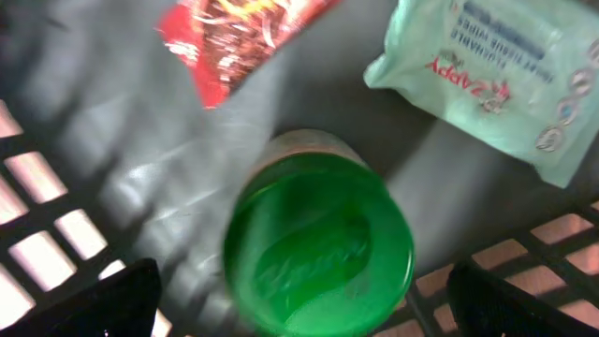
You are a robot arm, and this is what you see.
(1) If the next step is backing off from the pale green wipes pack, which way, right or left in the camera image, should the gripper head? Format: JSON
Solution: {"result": "left"}
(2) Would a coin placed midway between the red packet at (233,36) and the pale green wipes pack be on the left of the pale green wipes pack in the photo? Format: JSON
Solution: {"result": "yes"}
